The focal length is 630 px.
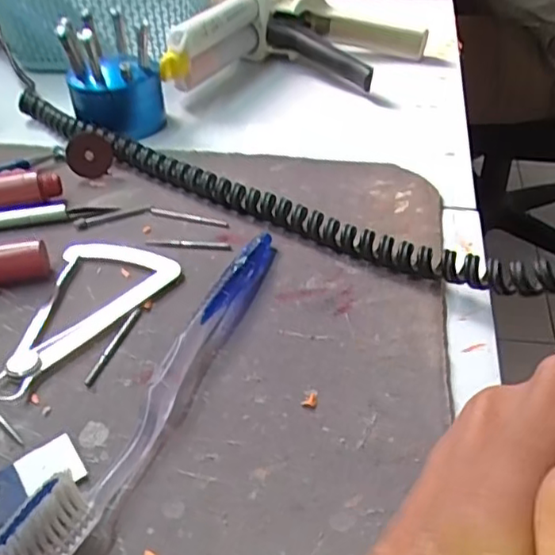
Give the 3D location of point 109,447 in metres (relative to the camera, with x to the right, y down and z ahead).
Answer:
(-0.058, 0.059, 0.218)

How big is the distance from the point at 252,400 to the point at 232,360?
0.88 inches

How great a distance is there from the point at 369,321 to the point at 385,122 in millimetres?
241

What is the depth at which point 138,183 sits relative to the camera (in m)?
0.36

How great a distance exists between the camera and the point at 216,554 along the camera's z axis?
186 mm

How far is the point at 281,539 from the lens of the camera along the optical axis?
0.621 ft

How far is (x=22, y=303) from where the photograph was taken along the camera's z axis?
28.2 centimetres

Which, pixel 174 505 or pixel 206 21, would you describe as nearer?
pixel 174 505

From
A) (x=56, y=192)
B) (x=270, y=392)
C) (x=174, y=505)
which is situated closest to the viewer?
(x=174, y=505)

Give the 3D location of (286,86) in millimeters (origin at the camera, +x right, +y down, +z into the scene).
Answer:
(7, -153, 508)

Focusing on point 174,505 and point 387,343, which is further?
point 387,343

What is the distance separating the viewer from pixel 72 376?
0.24 metres

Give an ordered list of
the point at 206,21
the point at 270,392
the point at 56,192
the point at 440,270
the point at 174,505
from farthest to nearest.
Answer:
1. the point at 206,21
2. the point at 56,192
3. the point at 440,270
4. the point at 270,392
5. the point at 174,505

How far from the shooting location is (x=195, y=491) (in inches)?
8.00

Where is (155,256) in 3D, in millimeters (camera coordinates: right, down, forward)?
(-58, -10, 299)

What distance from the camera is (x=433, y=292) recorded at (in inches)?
10.85

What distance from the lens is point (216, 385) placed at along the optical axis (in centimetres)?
23.9

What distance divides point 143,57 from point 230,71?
133mm

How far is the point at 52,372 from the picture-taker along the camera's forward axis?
24.4 cm

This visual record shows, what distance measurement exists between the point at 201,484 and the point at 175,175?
0.635 ft

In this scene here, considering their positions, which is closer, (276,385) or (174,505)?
(174,505)

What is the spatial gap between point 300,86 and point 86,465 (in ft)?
1.20

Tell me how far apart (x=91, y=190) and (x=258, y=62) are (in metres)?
0.22
